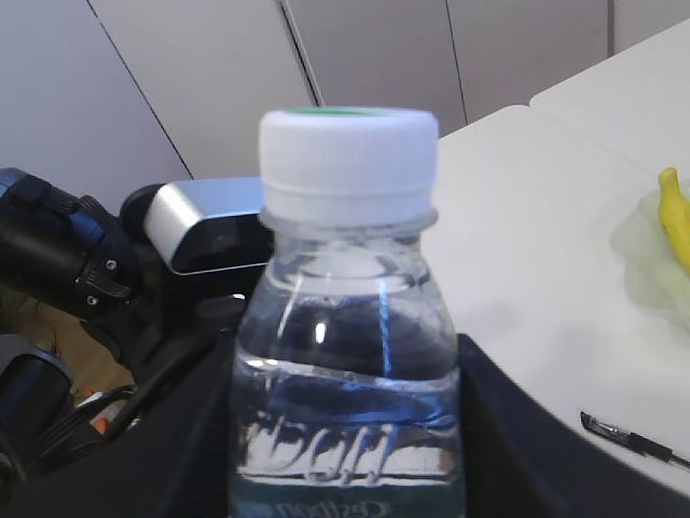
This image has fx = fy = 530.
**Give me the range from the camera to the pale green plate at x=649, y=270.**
53.9 cm

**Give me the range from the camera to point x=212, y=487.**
9.1 cm

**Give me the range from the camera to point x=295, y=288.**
10.1 cm

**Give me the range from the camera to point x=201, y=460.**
8.5 cm

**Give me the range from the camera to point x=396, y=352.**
9.5 cm

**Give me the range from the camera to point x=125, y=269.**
29.4 cm

